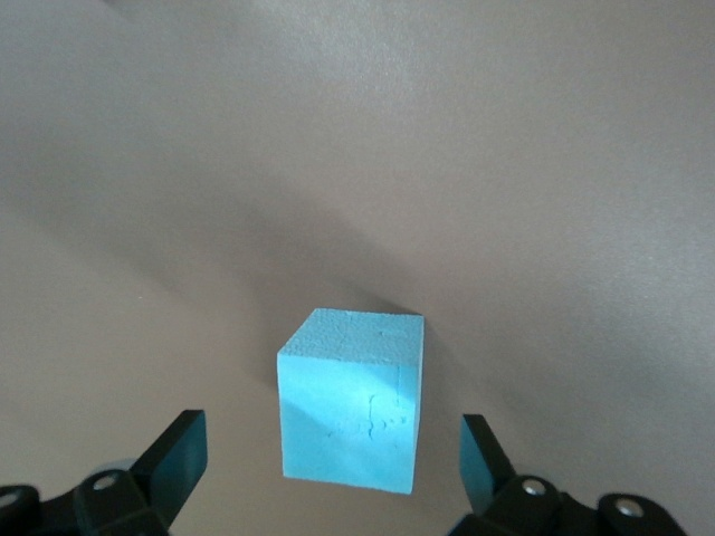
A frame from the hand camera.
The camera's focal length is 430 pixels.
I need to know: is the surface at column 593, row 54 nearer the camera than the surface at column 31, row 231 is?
yep
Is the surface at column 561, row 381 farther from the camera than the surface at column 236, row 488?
nope
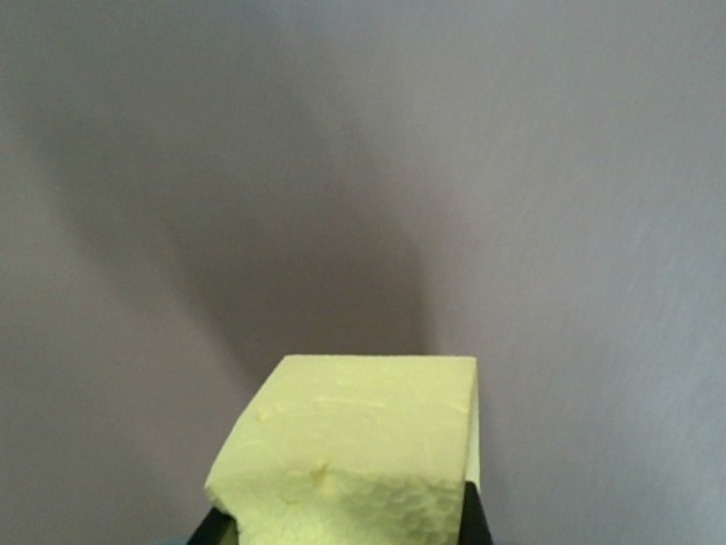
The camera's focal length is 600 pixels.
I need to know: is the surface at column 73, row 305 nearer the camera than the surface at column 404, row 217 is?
nope
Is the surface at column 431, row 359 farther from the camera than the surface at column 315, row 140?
nope
